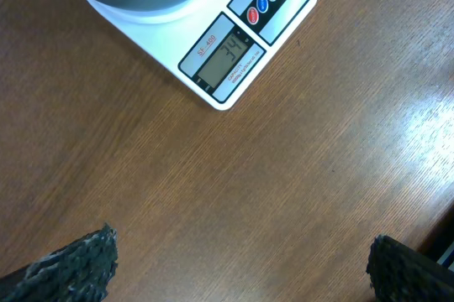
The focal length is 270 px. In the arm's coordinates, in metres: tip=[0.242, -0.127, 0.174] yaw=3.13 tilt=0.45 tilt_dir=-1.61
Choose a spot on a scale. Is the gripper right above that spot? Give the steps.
Scale: pixel (214, 39)
Where the gripper would land: (243, 183)
Offset right in the image ≈ -0.029 m
Offset up in the image ≈ 0.139 m
Image right, in the arm's axes = (cos(yaw), sin(yaw)) = (cos(3.13), sin(3.13)) = (-1.000, 0.012)
Image up, in the arm's axes = (-sin(yaw), cos(yaw)) = (-0.012, -1.000)
Move = offset right × image right + offset up × image up = -0.029 × (-1.000, 0.012) + 0.139 × (-0.012, -1.000) = (0.027, -0.139) m
Target = tip + move = (0.242, -0.127) + (0.027, -0.139) = (0.269, -0.266) m
Length of the move = √(0.027² + (-0.139)²) = 0.142 m
Lined up (within 0.02 m)? 0.142 ≥ 0.02, so no
